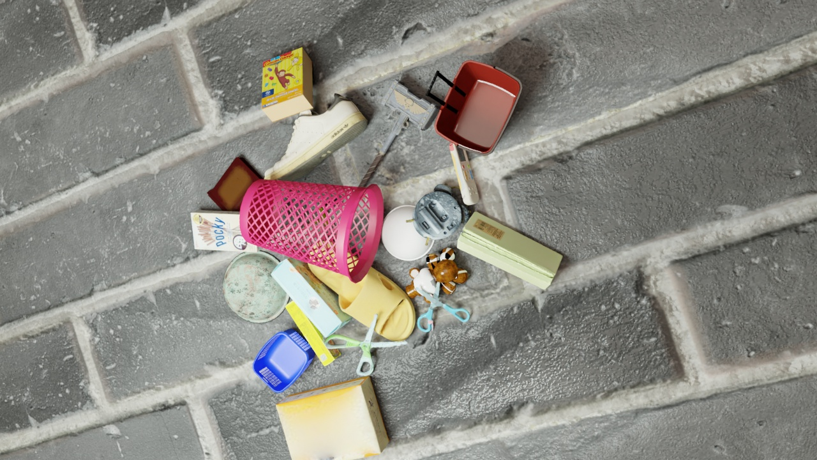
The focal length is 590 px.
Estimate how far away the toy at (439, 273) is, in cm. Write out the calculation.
Opposite edges: (407, 294), (456, 263)
Actual size ≈ 11.1 cm
Size in pixels = √((456 − 407)² + (294 − 263)²) = 58 px
Distance from the camera = focal length × actual size ÷ size in pixels = 590 × 11.1 ÷ 58 = 112.9 cm
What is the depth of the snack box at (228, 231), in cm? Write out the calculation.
Opposite edges: (193, 244), (257, 247)
Actual size ≈ 13.5 cm
Size in pixels = √((257 − 193)² + (247 − 244)²) = 64 px
Distance from the camera = focal length × actual size ÷ size in pixels = 590 × 13.5 ÷ 64 = 124.5 cm
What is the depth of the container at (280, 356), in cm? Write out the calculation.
Opposite edges: (304, 337), (262, 380)
Actual size ≈ 12.4 cm
Size in pixels = √((304 − 262)² + (380 − 337)²) = 60 px
Distance from the camera = focal length × actual size ÷ size in pixels = 590 × 12.4 ÷ 60 = 121.9 cm
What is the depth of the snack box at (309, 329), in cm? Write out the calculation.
Opposite edges: (285, 308), (333, 361)
Actual size ≈ 14.8 cm
Size in pixels = √((333 − 285)² + (361 − 308)²) = 72 px
Distance from the camera = focal length × actual size ÷ size in pixels = 590 × 14.8 ÷ 72 = 121.3 cm
